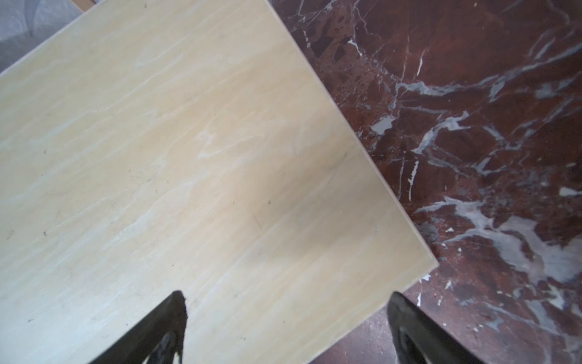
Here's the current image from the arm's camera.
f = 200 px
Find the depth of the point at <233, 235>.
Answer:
172 mm
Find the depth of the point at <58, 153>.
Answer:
183 mm
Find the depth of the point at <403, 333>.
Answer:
83 mm
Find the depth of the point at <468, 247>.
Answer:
147 mm
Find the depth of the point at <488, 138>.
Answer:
145 mm
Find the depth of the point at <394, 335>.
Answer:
91 mm
